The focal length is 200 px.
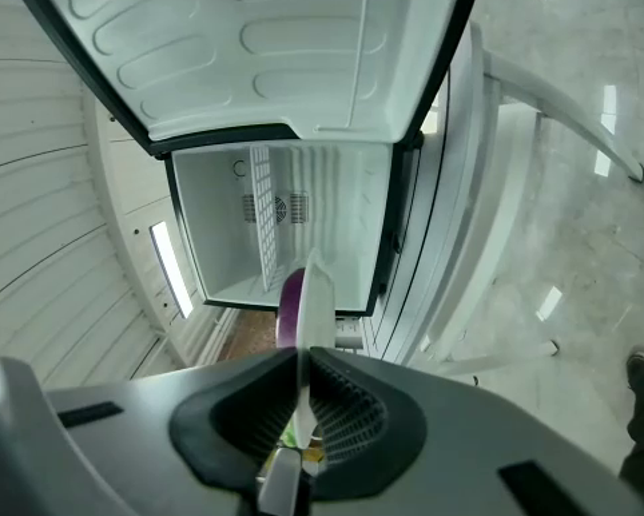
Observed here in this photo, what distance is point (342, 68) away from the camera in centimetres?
17.3

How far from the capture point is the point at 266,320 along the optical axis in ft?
12.196

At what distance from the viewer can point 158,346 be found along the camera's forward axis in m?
1.950

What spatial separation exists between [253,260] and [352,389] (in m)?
0.606

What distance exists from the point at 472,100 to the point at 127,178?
255.0 cm

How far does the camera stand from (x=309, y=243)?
0.638 meters

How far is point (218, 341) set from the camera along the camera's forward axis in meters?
3.080

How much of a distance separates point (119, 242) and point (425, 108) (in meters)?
2.324

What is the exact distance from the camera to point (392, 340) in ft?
1.435

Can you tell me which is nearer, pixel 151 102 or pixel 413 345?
pixel 151 102

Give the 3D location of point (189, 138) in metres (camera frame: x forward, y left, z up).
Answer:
(0.249, 0.205, 0.188)

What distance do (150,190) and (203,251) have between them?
2.260 metres

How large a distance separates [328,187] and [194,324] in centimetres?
332.2

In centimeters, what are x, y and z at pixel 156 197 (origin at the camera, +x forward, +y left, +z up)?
(191.4, 195.8, 72.5)

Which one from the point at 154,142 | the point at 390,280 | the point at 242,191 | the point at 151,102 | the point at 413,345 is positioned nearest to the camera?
the point at 151,102

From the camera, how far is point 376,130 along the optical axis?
0.219 metres

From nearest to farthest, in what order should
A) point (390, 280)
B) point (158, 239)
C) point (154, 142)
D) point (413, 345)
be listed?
1. point (154, 142)
2. point (413, 345)
3. point (390, 280)
4. point (158, 239)

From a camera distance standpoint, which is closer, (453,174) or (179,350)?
(453,174)

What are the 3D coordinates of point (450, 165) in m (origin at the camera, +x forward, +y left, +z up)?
(0.236, -0.176, 0.124)

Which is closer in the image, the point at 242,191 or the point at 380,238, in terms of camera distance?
the point at 380,238

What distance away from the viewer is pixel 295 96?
208 mm

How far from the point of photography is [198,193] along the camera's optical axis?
40.4cm

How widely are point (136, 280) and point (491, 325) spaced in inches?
112.72
